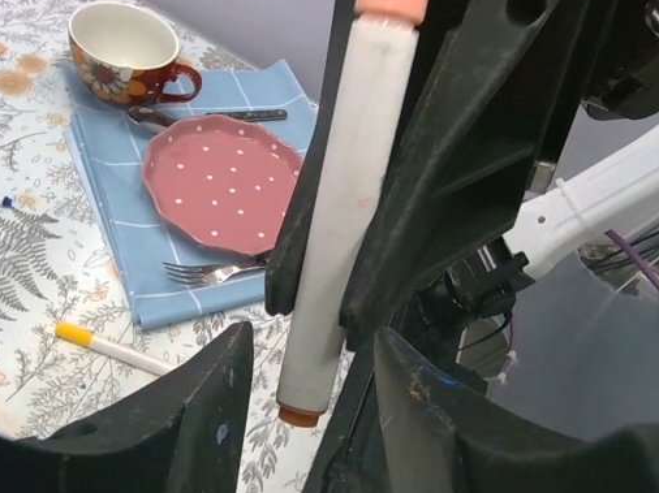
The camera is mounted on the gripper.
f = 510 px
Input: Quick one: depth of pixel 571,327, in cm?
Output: ~68.5 cm
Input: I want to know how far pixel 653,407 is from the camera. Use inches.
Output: ~25.9 in
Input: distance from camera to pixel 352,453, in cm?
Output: ~9.0 cm
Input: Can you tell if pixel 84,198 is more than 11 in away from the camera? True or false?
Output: True
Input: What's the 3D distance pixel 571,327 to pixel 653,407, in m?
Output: ~0.143 m
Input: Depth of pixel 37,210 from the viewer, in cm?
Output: ~48.3 cm
